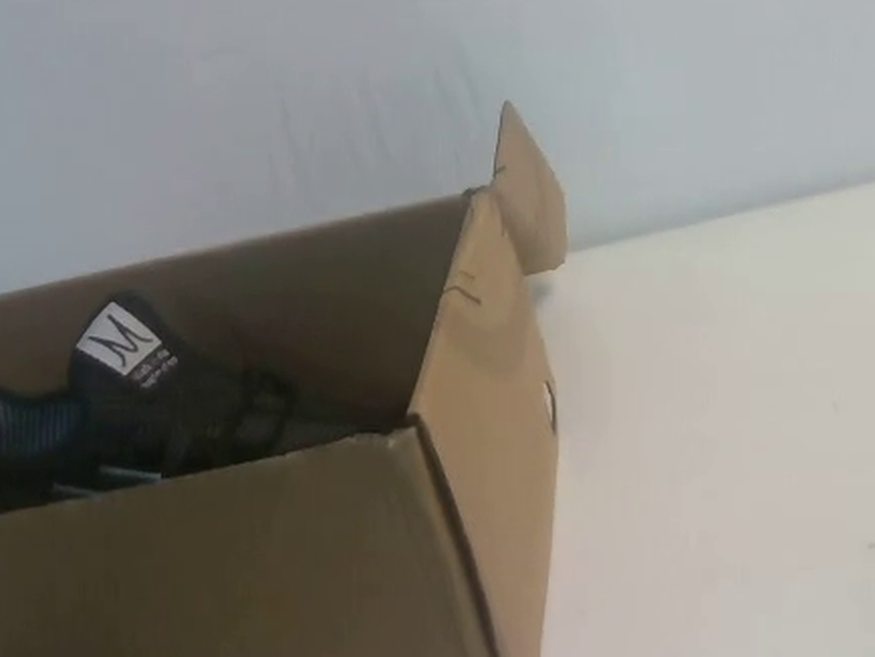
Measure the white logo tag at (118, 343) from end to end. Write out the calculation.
Actual span ≈ 2.5 cm
Endpoints: (92, 322), (140, 360)
Span in pixels = sqrt((140 - 92)^2 + (360 - 322)^2) = 61 px
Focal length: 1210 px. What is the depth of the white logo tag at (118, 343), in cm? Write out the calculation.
Distance = focal length * actual span / span in pixels = 1210 * 2.5 / 61 = 49.6 cm
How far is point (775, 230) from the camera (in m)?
0.754
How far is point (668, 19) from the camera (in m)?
0.715
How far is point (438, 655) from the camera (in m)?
0.381
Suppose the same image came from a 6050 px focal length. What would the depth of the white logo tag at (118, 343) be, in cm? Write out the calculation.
Distance = focal length * actual span / span in pixels = 6050 * 2.5 / 61 = 248.0 cm
